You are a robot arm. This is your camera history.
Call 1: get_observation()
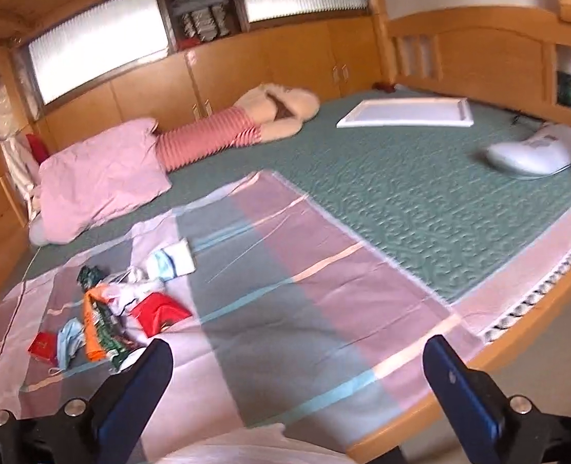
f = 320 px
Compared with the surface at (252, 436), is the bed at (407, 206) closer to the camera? No
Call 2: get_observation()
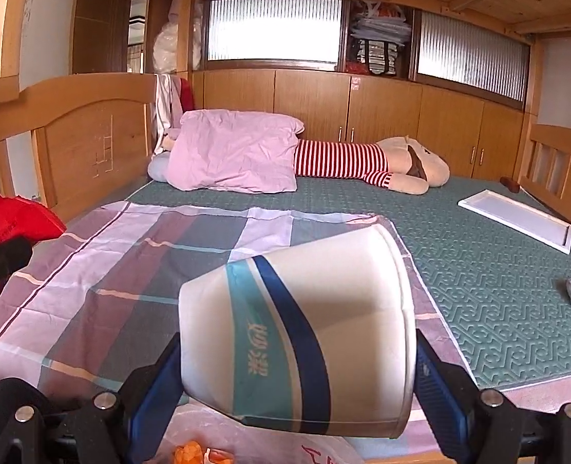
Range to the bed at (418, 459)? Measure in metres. 0.295 m
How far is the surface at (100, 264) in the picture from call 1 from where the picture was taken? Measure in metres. 0.687 m
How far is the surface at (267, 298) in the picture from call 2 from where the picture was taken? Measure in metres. 0.106 m
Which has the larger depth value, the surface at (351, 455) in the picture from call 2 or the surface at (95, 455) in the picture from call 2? The surface at (351, 455) in the picture from call 2
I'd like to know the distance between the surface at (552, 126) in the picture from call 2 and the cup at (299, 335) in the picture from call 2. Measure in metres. 1.805 m
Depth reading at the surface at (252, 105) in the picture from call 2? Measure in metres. 1.560 m
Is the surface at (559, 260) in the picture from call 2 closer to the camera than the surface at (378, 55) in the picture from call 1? Yes
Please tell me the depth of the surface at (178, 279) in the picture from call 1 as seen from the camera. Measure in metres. 0.552 m
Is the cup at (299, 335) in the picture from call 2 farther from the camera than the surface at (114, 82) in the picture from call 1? No
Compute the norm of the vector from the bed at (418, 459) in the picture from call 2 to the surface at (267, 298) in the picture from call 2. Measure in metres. 0.365 m
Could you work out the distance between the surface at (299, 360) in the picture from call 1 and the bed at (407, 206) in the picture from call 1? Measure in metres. 0.375 m
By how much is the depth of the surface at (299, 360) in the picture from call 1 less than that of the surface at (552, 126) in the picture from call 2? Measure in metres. 0.773 m
